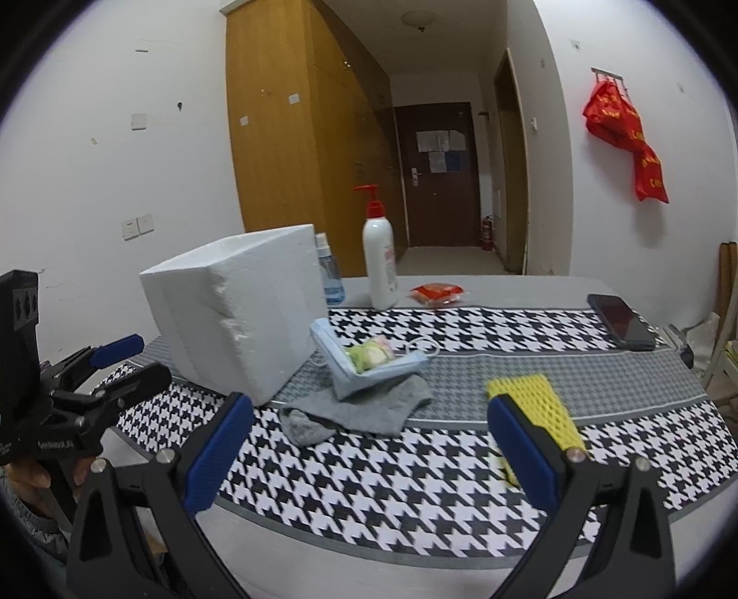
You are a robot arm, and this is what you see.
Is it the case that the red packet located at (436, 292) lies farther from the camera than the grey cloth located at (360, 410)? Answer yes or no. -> yes
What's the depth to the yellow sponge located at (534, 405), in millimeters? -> around 213 mm
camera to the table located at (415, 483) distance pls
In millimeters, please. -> around 184 mm
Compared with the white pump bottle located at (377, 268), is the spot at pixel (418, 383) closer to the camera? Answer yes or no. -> yes
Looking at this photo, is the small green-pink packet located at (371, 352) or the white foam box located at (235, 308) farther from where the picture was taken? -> the small green-pink packet
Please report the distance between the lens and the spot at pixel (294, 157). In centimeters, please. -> around 135.6 cm
